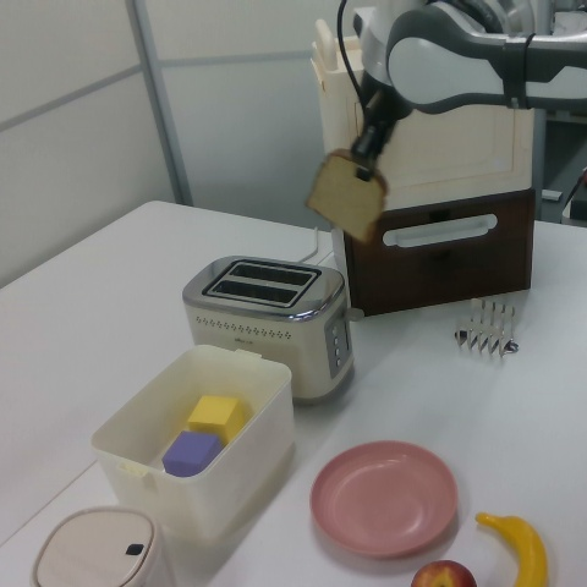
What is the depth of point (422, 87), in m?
0.73
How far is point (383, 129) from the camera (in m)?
0.96
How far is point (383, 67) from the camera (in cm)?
86.4
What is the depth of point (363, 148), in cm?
93.9
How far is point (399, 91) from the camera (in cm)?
75.7
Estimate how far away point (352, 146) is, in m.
0.94
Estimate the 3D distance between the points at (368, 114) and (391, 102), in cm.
3.8
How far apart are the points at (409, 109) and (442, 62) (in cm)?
21.6
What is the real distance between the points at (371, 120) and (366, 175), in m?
0.11
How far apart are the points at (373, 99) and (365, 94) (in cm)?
1.4
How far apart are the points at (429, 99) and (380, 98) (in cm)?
17.4
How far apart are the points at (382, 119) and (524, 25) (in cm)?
21.5
